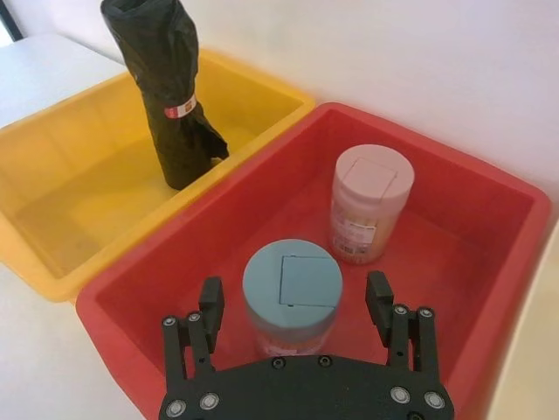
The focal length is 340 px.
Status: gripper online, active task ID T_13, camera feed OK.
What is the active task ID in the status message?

T_13

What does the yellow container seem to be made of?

It seems to be made of plastic.

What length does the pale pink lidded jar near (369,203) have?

I'd put the pale pink lidded jar near (369,203) at 87 millimetres.

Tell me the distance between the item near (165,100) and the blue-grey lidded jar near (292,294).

Roughly 167 millimetres in a straight line.

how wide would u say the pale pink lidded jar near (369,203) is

About 46 millimetres.

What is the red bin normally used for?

Holding or storing items

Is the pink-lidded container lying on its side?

No, it is upright

